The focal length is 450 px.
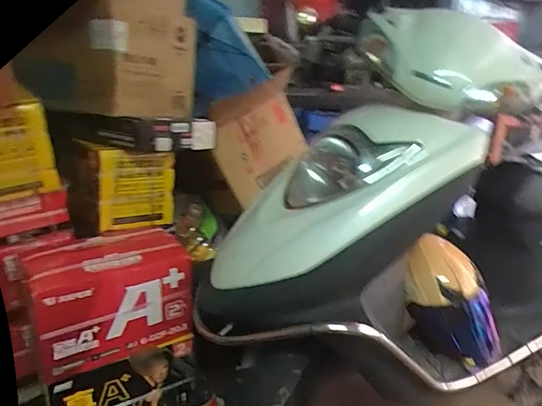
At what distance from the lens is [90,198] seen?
1070 millimetres

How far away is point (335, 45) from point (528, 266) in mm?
1187

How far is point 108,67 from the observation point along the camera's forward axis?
1.02 meters

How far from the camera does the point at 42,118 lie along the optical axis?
0.94m

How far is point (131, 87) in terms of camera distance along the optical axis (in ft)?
3.46

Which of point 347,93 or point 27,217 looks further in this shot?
point 347,93

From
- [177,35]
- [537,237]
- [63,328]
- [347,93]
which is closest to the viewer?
[63,328]

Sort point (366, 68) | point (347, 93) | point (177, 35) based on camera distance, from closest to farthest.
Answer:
point (177, 35) < point (366, 68) < point (347, 93)

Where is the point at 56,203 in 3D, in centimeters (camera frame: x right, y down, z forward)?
(-49.3, 0.2, 103.2)

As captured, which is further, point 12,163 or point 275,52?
point 275,52

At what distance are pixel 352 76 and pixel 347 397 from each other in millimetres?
1486

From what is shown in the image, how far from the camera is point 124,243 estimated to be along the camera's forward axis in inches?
40.22

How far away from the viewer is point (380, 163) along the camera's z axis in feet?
2.99

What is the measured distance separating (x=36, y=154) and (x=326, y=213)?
0.62 meters

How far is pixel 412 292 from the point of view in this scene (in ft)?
3.80

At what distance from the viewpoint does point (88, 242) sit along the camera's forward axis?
40.07 inches

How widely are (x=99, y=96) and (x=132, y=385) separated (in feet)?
2.26

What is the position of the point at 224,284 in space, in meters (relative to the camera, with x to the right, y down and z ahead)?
(-0.097, 0.172, 0.945)

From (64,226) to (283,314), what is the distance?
1.873 feet

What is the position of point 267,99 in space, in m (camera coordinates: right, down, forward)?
(-0.011, -0.314, 1.368)

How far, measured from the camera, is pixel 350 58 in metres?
2.04

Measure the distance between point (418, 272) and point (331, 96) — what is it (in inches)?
58.89

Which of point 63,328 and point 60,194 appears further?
point 60,194
